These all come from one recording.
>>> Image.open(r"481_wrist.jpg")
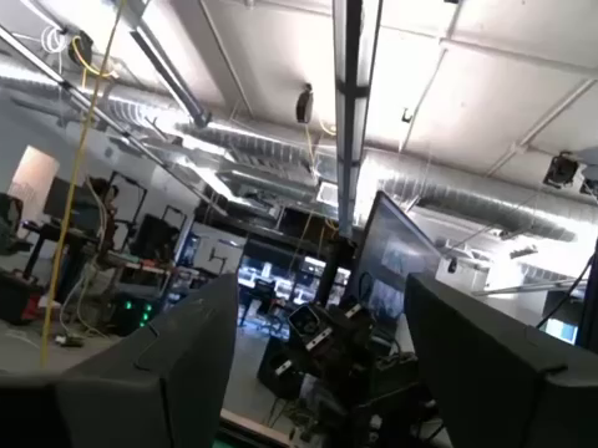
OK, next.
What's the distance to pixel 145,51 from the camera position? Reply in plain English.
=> Somewhere near 3.44 metres.
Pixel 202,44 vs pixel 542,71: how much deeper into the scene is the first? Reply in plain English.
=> 0.82 metres.
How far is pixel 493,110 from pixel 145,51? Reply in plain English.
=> That's roughly 2.92 metres.
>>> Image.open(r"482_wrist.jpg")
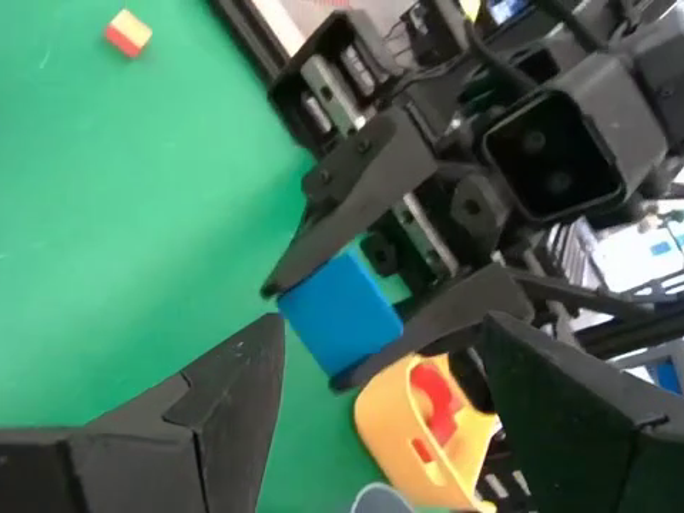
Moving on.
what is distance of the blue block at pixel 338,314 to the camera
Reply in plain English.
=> 0.15 metres, roughly.
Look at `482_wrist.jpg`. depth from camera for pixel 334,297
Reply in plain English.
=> About 0.15 metres from the camera.
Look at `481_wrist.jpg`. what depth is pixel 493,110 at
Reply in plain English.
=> I'd say 3.19 metres.
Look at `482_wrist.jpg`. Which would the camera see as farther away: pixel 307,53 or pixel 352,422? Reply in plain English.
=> Pixel 352,422 is further away.
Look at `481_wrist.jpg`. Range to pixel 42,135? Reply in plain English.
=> It's roughly 5.30 metres from the lens.
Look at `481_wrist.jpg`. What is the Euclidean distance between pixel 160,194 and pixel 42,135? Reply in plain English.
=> Around 1.78 metres.
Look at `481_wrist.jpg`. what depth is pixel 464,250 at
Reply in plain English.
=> Roughly 5.20 metres.
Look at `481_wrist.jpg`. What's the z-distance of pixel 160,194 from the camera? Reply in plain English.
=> 5.42 metres or so.
